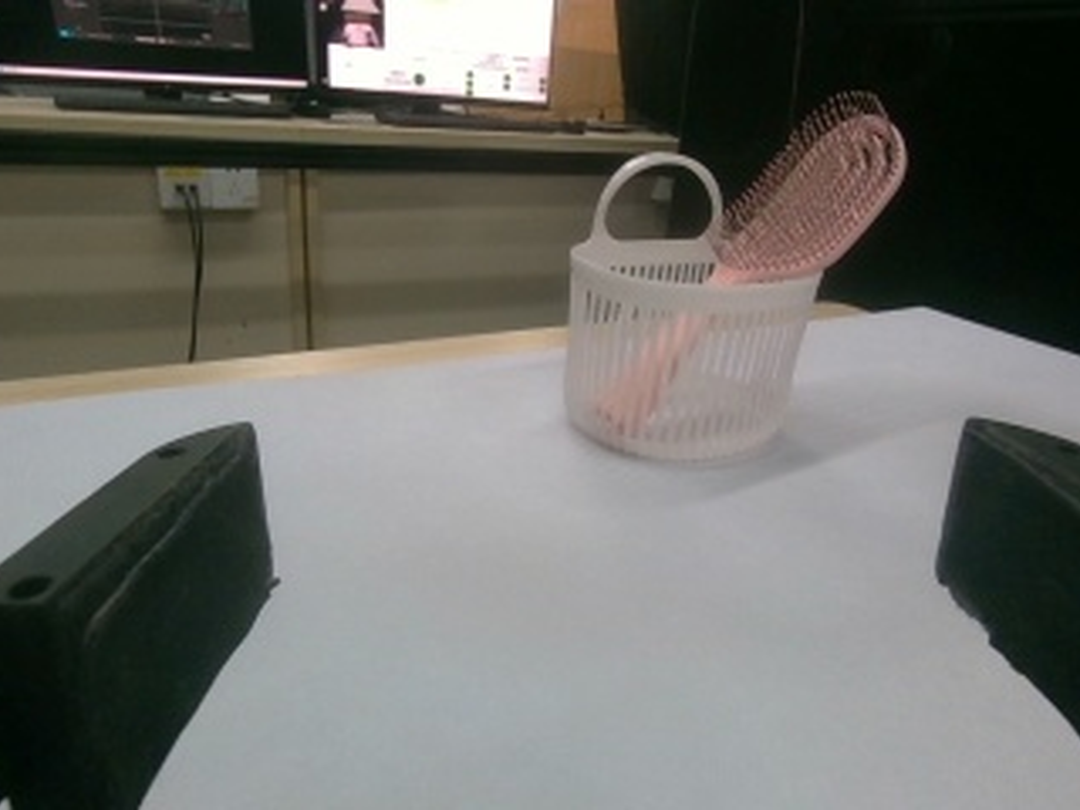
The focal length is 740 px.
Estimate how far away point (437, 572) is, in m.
0.276
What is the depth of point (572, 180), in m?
1.720
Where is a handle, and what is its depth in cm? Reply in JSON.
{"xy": [656, 160], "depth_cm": 38.8}
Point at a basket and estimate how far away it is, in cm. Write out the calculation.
Pixel: (686, 342)
Edges: (570, 283), (796, 340)
Span in the image = √((796 − 570)² + (340 − 283)²) = 233 px
True span ≈ 11.6 cm
Depth = focal length × true span ÷ span in the image = 740 × 11.6 ÷ 233 = 36.8 cm
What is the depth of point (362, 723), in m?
0.210
